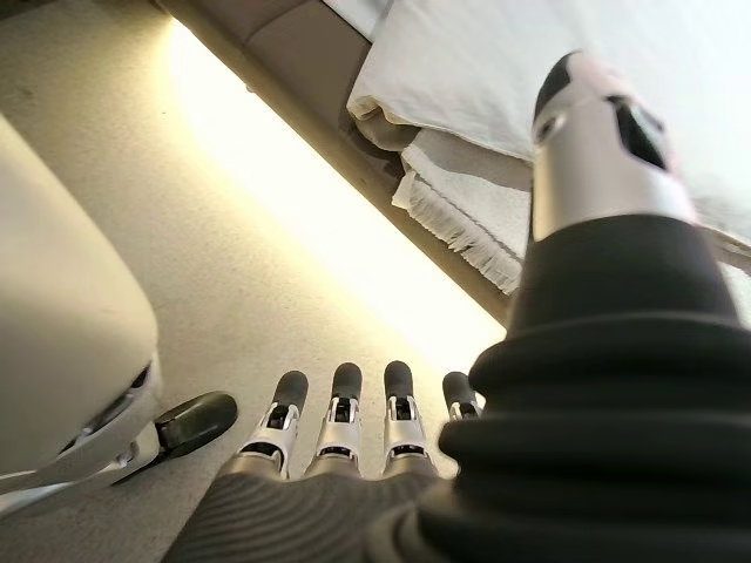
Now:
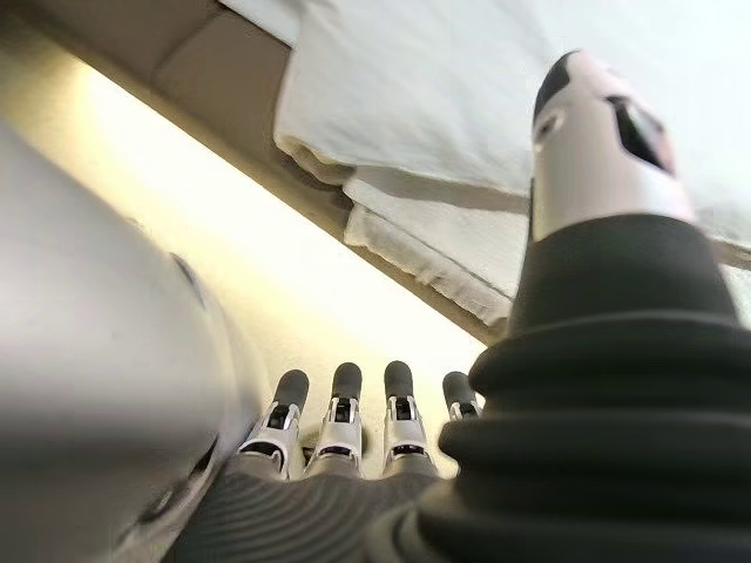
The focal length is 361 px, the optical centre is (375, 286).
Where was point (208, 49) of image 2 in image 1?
[295, 24]
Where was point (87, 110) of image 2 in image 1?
[166, 68]
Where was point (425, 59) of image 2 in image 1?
[493, 43]
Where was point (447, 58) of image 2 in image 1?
[511, 44]
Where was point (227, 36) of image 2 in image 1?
[312, 16]
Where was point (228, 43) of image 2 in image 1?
[313, 22]
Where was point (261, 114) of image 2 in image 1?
[333, 83]
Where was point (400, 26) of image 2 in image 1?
[476, 14]
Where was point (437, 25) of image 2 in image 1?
[506, 17]
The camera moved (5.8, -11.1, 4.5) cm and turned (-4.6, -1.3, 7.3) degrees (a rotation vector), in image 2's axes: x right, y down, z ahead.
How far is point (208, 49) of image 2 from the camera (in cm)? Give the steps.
Same point in image 1: (295, 24)
Lens distortion: small
Corrected for the turn = (295, 24) rotated by (4.6, 1.3, -7.3) degrees = (262, -8)
Parallax in y = -8 - 49 = -57 px
Pixels from centre = -8 - 286 = -294 px
Depth = (focal length * move down - pixels from centre * move ahead) / parallax = (361 * (-11.1) - (-294) * 4.5) / (-57) = (-4007.1 - (-1323)) / (-57) = -2684.1 / (-57) = 47.1 cm
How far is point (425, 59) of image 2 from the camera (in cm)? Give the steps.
Same point in image 1: (493, 43)
Lens distortion: small
Corrected for the turn = (493, 43) rotated by (4.6, 1.3, -7.3) degrees = (474, -18)
Parallax in y = -18 - 59 = -77 px
Pixels from centre = -18 - 286 = -304 px
Depth = (focal length * move down - pixels from centre * move ahead) / parallax = (361 * (-11.1) - (-304) * 4.5) / (-77) = (-4007.1 - (-1368)) / (-77) = -2639.1 / (-77) = 34.3 cm
